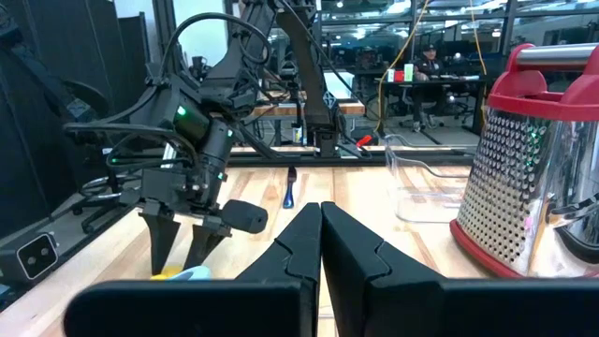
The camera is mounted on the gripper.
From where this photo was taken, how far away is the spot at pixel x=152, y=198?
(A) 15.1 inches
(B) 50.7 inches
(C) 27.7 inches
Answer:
A
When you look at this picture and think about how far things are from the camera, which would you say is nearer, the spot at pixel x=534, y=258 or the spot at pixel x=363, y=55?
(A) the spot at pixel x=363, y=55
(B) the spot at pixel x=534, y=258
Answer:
B
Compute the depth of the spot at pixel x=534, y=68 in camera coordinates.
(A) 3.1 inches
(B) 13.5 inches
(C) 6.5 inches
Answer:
B
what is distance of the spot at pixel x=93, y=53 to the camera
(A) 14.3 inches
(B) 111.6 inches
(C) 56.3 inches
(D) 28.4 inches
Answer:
B
